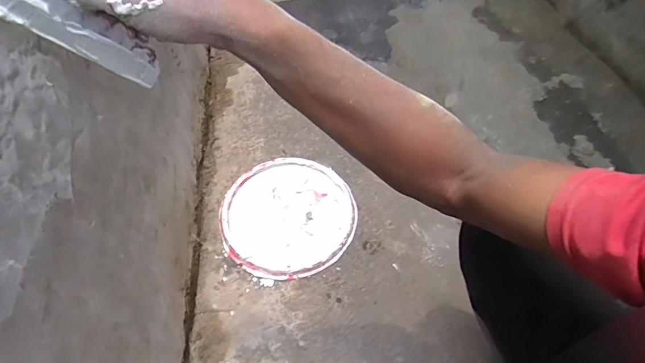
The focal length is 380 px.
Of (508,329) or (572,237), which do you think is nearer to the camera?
(572,237)

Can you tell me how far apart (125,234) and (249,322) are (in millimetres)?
341

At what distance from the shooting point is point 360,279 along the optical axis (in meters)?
0.81

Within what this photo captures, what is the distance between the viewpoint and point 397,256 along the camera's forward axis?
32.70 inches

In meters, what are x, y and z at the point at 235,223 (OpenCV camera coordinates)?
(-0.195, 0.095, 0.861)

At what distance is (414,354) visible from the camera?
2.386 ft

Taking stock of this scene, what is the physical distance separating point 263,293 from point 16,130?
55.5 cm

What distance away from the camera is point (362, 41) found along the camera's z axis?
1321mm

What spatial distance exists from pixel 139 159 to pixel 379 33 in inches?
39.44

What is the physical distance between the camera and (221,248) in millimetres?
845

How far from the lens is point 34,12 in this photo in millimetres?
284

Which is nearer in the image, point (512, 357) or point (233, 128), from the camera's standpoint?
point (512, 357)

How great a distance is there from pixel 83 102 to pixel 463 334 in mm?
738

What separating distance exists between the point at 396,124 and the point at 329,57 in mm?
82

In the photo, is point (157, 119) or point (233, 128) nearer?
point (157, 119)

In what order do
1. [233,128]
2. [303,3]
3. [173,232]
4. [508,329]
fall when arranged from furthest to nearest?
[303,3] → [233,128] → [173,232] → [508,329]

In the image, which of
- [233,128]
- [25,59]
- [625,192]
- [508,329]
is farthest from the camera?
[233,128]

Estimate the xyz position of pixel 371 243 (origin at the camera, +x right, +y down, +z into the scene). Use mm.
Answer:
(109, 138, 849)

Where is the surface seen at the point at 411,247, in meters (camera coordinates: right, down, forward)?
(0.197, 0.145, 0.844)

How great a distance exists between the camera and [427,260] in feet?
2.70

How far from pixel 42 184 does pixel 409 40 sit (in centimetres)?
115.8

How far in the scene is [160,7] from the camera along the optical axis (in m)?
0.23

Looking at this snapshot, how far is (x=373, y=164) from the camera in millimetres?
361
